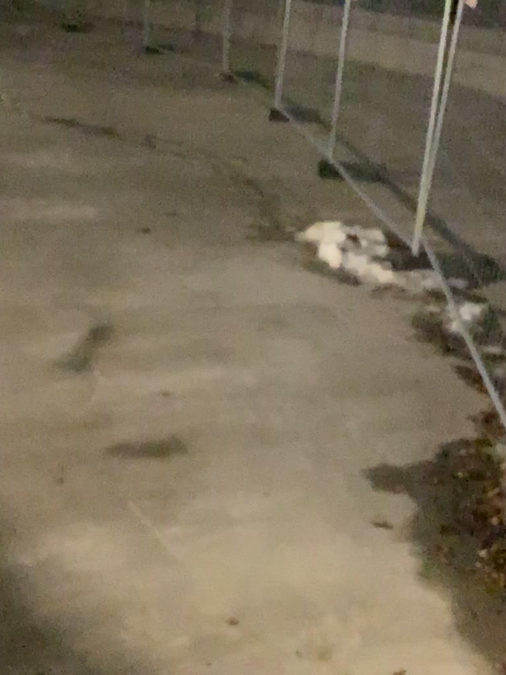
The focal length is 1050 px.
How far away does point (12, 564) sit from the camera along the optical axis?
382cm

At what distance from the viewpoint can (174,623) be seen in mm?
3583

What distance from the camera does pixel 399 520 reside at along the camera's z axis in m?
4.32

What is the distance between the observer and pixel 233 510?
431cm

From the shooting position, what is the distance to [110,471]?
4.51 metres

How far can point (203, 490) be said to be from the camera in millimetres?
4432
